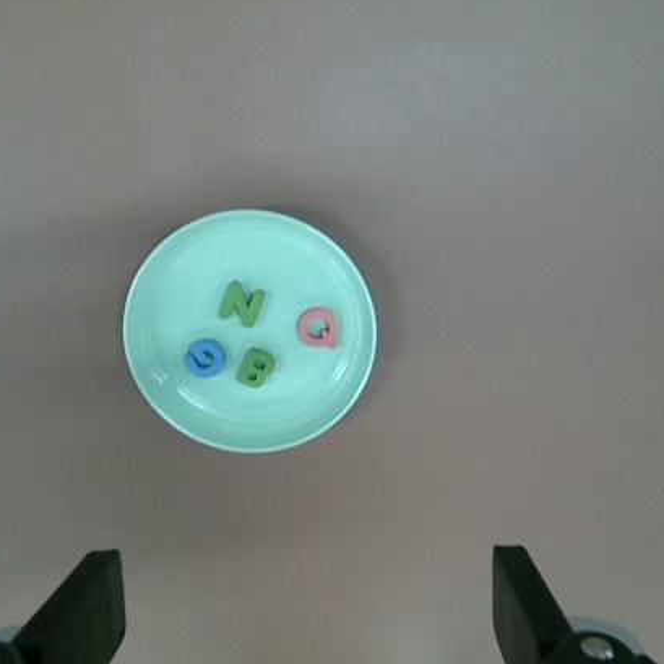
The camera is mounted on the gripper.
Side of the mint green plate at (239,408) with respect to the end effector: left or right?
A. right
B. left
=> B
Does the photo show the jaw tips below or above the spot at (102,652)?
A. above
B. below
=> A
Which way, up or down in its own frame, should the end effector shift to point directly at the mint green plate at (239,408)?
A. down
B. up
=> A
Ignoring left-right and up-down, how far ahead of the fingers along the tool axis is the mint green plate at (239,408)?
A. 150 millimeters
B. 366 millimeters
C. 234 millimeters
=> B
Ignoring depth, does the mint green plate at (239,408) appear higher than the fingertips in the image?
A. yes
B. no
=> A
